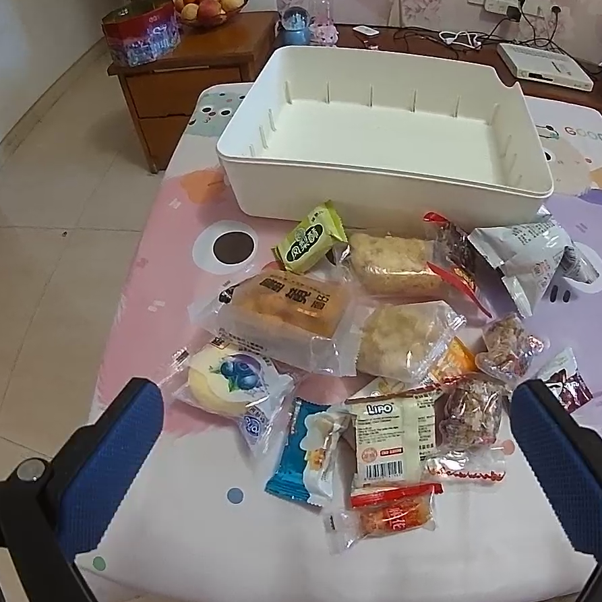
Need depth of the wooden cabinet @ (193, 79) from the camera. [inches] 44.7 inches.
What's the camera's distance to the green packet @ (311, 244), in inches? 14.5 inches.
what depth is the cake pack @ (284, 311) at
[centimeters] 29.4 centimeters.
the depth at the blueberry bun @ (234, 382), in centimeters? 28.7 centimeters.
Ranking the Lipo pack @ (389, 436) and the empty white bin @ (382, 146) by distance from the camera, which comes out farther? The empty white bin.
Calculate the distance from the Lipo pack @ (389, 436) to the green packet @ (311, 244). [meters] 0.179 meters.
